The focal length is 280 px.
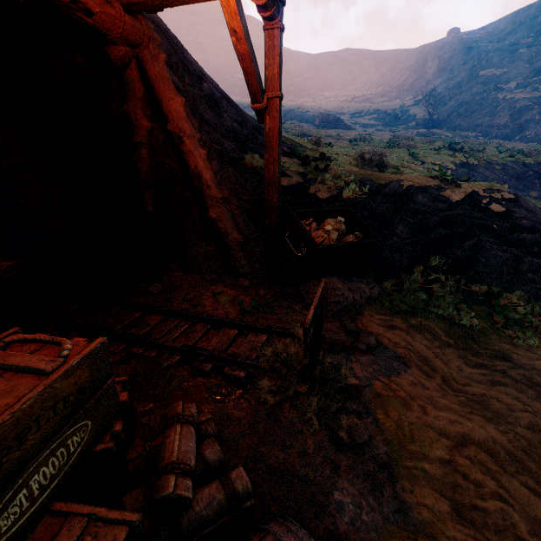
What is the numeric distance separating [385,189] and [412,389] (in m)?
5.21

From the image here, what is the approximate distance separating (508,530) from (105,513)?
9.40 ft

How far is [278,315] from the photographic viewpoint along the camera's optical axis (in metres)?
4.41

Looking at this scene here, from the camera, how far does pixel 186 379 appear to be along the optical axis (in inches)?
119

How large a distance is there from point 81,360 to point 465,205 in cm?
808

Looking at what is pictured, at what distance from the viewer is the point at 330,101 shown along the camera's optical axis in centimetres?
7765

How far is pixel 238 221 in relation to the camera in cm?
566

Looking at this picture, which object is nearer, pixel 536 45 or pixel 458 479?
pixel 458 479

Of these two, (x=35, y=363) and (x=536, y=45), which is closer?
(x=35, y=363)

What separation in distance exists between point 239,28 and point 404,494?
5184 millimetres

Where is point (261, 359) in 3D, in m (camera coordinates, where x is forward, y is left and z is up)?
(2.91, 0.09, -0.93)

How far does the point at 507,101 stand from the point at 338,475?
59391 mm

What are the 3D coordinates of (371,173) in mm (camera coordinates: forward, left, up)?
(7672, -2807, 2688)

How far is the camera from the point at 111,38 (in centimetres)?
415

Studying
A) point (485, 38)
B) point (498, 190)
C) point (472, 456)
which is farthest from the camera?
point (485, 38)

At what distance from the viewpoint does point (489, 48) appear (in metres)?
57.5

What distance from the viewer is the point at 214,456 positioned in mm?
2068

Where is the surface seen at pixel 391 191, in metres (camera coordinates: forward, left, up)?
(6.89, -3.02, 1.98)

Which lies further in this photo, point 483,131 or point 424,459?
point 483,131

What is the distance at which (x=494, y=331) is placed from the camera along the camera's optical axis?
15.8 ft

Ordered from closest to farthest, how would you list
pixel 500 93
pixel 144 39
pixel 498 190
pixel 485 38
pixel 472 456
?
pixel 472 456 → pixel 144 39 → pixel 498 190 → pixel 500 93 → pixel 485 38

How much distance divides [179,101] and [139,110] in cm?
84

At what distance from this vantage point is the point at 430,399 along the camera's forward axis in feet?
10.4
